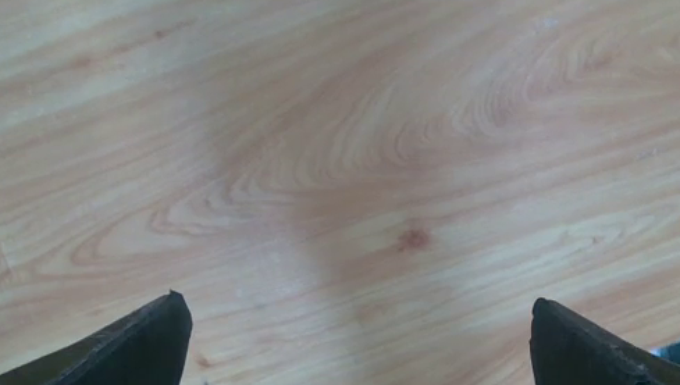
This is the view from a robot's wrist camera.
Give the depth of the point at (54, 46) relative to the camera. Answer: about 11.1 in
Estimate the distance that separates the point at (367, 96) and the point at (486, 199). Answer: about 3.2 in
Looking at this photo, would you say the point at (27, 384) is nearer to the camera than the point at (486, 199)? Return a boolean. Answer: true
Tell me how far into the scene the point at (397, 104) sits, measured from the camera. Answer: about 11.8 in
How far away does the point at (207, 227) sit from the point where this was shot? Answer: about 12.1 in
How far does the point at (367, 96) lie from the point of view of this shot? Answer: about 11.7 in
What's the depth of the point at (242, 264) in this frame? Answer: about 12.3 in
